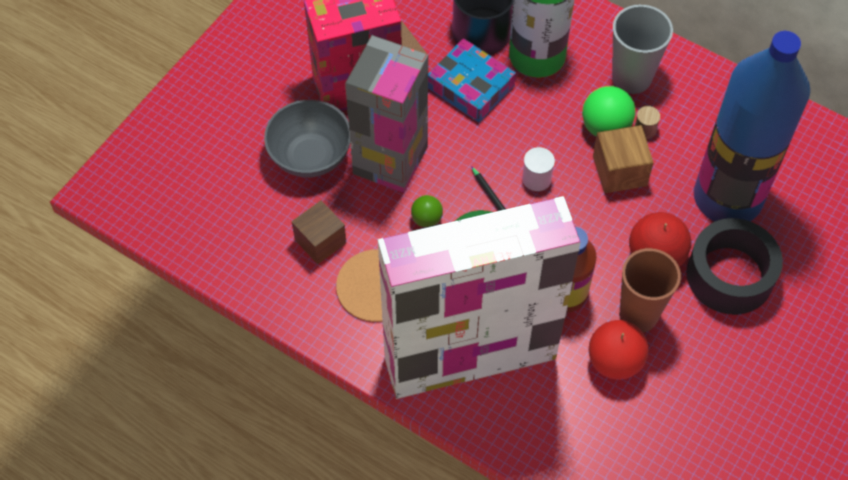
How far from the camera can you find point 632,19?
68.29 inches

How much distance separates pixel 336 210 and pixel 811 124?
621 mm

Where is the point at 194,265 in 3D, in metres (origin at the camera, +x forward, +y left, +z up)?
(1.654, 0.278, -0.031)

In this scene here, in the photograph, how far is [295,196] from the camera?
1.70 m

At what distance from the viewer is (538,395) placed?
1.57m

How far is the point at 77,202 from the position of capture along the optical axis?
1.70m

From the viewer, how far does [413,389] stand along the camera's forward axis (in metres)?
1.56

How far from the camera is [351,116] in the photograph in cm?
160.2

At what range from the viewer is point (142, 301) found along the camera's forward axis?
2.40 metres

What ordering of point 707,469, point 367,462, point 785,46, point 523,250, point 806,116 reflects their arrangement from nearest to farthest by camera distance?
point 523,250 < point 785,46 < point 707,469 < point 806,116 < point 367,462

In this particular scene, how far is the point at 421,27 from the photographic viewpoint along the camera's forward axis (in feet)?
6.01

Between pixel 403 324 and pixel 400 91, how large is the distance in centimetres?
29.0

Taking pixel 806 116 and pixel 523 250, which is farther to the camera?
pixel 806 116

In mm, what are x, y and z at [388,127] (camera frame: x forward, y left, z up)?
(1589, 41, 131)

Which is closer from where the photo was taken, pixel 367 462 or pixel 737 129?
pixel 737 129

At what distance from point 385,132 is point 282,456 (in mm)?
837

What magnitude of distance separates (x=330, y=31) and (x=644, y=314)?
0.50m
